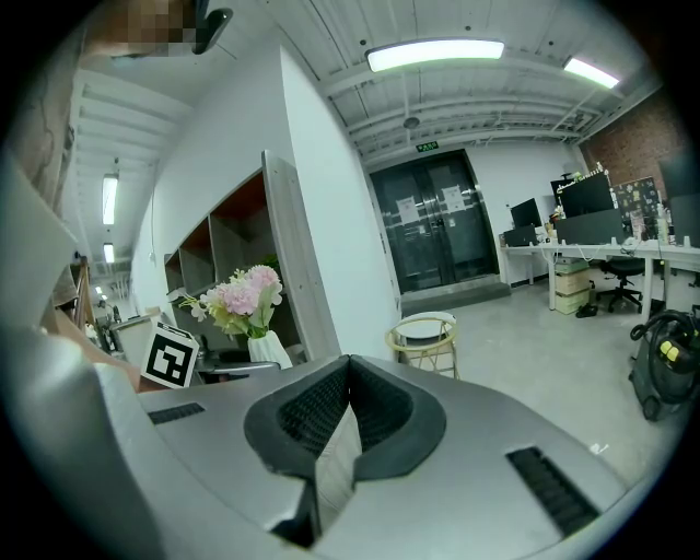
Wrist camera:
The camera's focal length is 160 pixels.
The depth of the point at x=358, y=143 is 2.10m.
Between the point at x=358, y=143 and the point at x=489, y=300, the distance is 3.36m.
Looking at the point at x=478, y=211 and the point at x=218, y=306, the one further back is the point at x=478, y=211.
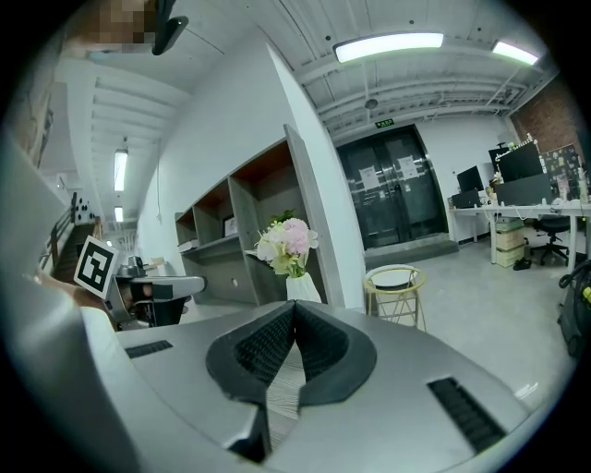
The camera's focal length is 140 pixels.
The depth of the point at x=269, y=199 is 0.54m.
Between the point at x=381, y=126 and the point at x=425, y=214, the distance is 1.97m.
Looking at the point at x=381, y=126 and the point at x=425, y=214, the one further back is the point at x=425, y=214.
